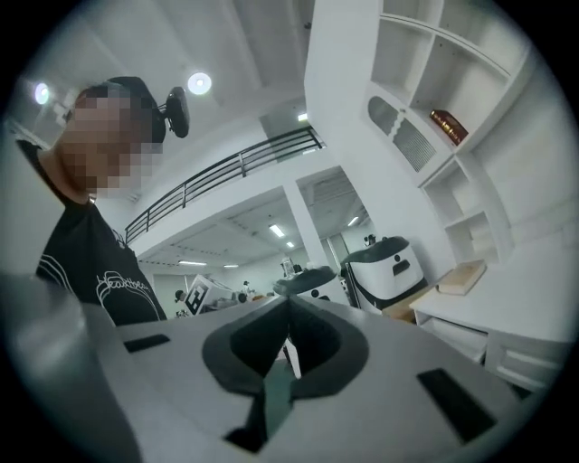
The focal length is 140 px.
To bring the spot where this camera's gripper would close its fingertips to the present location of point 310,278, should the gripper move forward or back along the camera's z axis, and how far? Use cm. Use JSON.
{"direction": "forward", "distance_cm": 80.2}

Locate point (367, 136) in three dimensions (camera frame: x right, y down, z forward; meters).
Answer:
(0.743, -0.901, 1.062)

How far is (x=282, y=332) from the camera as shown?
95mm

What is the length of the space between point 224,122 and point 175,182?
6.116 feet

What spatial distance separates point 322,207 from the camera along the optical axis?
3.659m

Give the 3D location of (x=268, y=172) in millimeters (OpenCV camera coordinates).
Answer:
(-346, -906, 2045)

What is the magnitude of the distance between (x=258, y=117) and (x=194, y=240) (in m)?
3.451

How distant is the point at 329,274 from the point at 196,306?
91.5cm

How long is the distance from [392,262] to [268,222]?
2.912 meters

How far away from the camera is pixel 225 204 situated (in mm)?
2031

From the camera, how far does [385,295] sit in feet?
2.586

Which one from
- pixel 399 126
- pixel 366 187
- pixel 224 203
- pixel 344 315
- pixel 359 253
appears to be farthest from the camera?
pixel 224 203

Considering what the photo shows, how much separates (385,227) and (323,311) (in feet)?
5.548

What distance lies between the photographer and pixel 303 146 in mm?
2365

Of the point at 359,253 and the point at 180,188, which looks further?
the point at 180,188

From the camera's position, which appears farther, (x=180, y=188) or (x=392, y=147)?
(x=180, y=188)

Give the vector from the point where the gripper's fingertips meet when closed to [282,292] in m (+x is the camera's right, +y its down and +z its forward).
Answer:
(-0.046, 0.386, 0.803)

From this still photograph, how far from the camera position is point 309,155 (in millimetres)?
2035

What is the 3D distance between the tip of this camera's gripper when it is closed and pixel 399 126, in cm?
93.9

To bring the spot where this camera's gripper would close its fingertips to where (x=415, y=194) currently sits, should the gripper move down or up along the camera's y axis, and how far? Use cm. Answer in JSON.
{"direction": "up", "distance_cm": 32.3}

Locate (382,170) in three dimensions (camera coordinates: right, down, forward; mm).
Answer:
(876, -567, 1105)

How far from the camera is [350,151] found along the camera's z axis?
149.0 cm

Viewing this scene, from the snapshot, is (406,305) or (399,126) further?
(406,305)

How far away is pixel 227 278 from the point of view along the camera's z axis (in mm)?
5749

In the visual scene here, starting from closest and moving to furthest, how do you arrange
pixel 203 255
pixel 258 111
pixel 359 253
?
pixel 359 253
pixel 258 111
pixel 203 255

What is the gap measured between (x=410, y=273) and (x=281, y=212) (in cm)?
271.1

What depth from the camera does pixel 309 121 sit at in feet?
7.479
